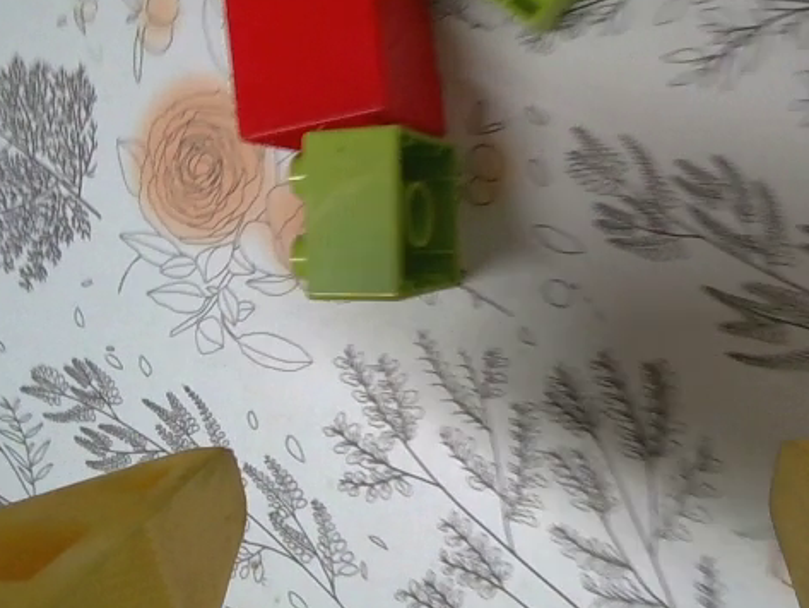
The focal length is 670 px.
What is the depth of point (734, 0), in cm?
13.3
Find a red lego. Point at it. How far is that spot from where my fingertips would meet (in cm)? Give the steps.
Where the fingertips would meet: at (507, 475), depth ≈ 9.3 cm
Red lego: at (332, 24), depth ≈ 12.2 cm
Ahead = object depth - fingertip depth = 12.2 - 9.3 = 2.9 cm
Right of the fingertips ≈ -3.2 cm
Down from the fingertips ≈ -7.1 cm
Straight-line distance = √(ahead² + right² + down²) = √(2.9² + (-3.2)² + (-7.1)²) = 8.3 cm
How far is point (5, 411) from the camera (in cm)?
18.6
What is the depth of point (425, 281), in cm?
13.2
